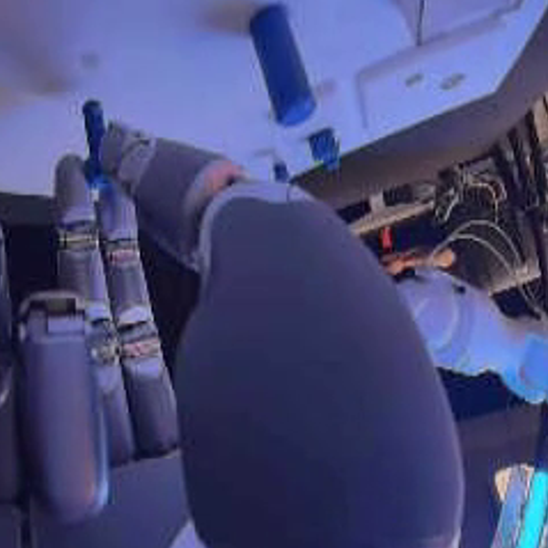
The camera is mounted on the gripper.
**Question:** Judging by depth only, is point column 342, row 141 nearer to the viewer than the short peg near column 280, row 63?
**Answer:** no

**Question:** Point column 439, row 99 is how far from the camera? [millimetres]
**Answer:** About 271 mm.

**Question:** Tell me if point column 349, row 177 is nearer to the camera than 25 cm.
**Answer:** no

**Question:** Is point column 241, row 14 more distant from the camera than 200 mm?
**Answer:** no

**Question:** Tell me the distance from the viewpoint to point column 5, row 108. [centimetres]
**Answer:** Roughly 9 cm.

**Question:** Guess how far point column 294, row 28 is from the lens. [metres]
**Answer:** That's 0.14 m.

